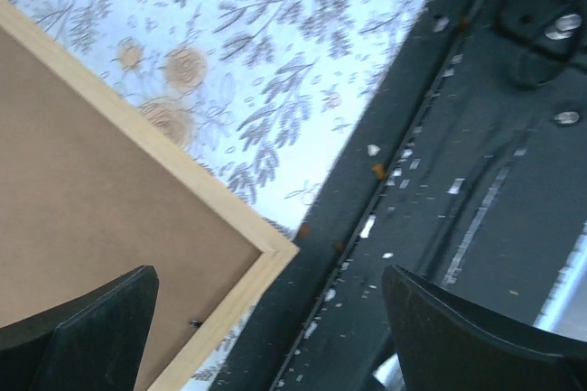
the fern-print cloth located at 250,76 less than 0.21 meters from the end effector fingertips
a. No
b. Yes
b. Yes
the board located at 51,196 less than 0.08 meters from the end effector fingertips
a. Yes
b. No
b. No
